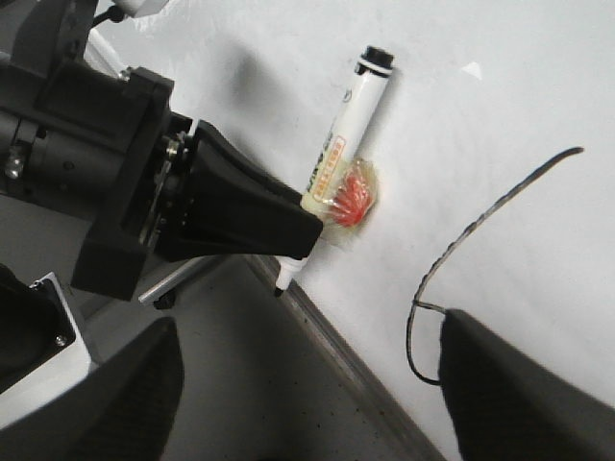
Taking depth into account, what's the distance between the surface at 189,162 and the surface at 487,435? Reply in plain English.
Close to 6.1 inches.
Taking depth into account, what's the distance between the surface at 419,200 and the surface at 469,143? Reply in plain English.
Close to 1.3 inches.
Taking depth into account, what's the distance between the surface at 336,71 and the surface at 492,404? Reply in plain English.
Close to 7.7 inches.
